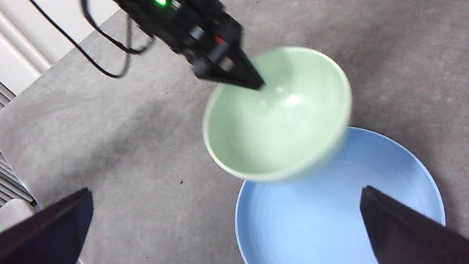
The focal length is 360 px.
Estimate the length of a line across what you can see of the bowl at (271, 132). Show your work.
Real size ≈ 14.7 cm
Edge pixels: (217, 162), (342, 69)
Size in the image = √((342 − 217)² + (162 − 69)²) = 156 px
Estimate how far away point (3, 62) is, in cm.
138.7
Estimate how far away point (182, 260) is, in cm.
41.2
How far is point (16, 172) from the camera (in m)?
0.61
